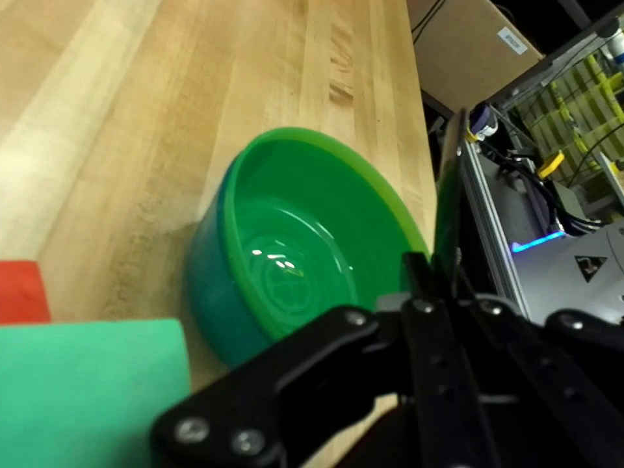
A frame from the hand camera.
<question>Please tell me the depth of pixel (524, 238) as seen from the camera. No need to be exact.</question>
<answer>about 0.80 metres</answer>
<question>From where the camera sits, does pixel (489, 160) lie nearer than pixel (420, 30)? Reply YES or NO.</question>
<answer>YES</answer>
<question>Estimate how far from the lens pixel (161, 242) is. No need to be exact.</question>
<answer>about 0.22 metres</answer>
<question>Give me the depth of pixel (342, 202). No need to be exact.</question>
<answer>about 0.25 metres</answer>
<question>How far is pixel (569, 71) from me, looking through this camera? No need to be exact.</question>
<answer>about 3.53 metres</answer>
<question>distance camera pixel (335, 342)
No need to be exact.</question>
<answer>about 0.11 metres</answer>
